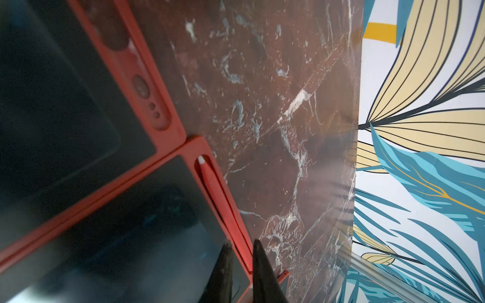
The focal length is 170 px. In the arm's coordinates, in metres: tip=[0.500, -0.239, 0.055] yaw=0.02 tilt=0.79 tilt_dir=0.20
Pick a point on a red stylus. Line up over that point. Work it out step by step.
Red stylus: at (216, 191)
Spot straight below the gripper: (215, 222)
Offset right in the picture: about 0.002 m
Offset up in the picture: about 0.021 m
Picture right, in the arm's axes = (cos(yaw), sin(yaw)) = (cos(0.02), sin(0.02)) = (1.000, 0.020)
Picture up, in the arm's axes = (-sin(yaw), cos(yaw)) = (-0.020, 1.000)
Move = offset right * picture right + offset up * picture up = 0.002 * (1.000, 0.020) + 0.021 * (-0.020, 1.000) = (0.002, 0.021) m
New position = tip + move = (0.500, -0.239) + (0.002, 0.021) = (0.502, -0.218) m
Distance to move = sqrt(0.002^2 + 0.021^2) = 0.021 m
Lined up to begin with (within 0.02 m)? 0.021 >= 0.02, so no
